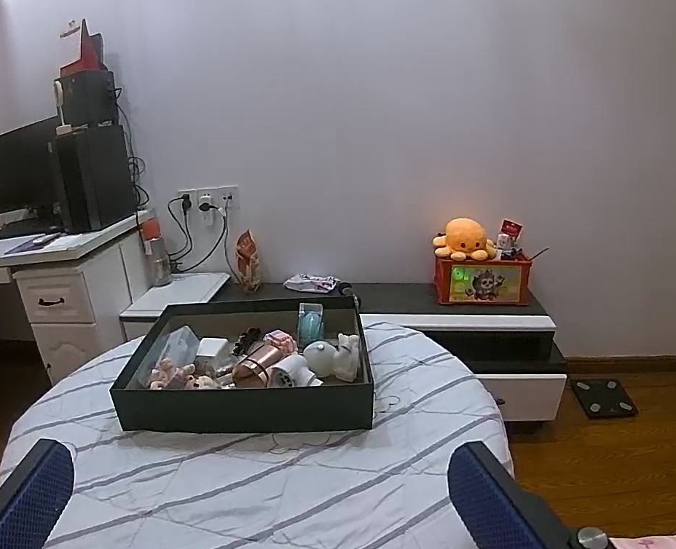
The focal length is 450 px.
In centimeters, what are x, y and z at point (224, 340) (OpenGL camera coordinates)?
(-15.2, -8.9, -58.9)

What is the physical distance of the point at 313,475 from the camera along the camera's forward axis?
1.246 feet

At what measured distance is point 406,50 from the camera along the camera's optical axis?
4.734 ft

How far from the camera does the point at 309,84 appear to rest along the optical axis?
151.0cm

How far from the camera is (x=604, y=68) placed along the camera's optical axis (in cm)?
137.7

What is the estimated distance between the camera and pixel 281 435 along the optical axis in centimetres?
43.6

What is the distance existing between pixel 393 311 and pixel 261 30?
1.096 metres

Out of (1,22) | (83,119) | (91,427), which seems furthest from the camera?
(1,22)

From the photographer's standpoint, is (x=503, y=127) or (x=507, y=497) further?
(x=503, y=127)

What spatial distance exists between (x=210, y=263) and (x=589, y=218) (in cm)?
153.3

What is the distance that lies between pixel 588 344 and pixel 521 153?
2.807ft

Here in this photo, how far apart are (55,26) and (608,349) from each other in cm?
277.3

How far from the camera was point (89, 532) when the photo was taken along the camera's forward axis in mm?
290

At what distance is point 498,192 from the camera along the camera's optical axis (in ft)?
5.196

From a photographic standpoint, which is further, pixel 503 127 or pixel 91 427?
pixel 503 127

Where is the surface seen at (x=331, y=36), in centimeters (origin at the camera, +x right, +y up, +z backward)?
(1.0, 84.6, -144.5)

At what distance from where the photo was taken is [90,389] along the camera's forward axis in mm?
503
